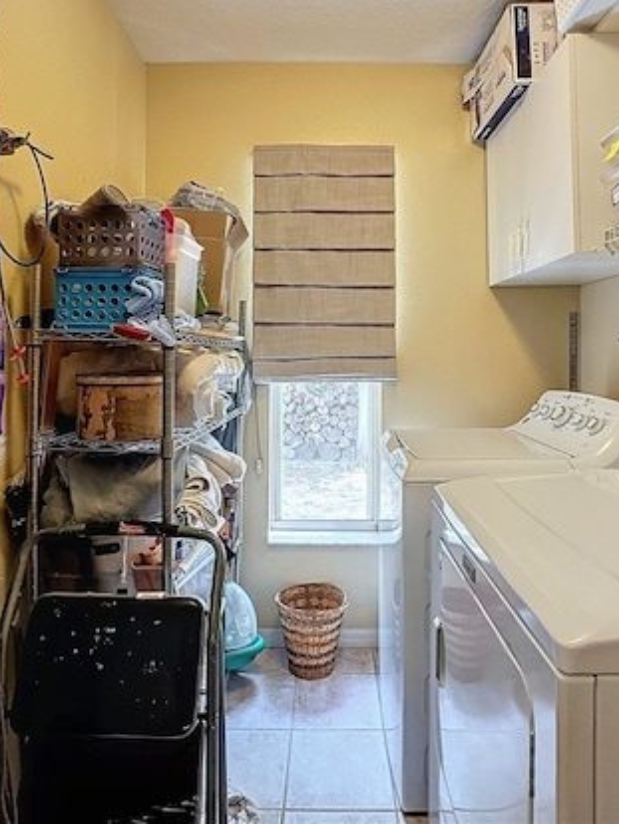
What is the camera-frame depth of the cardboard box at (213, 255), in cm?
233.0
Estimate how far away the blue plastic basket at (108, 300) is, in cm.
162.6
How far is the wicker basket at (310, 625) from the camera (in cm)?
269.5
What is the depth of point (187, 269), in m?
1.954
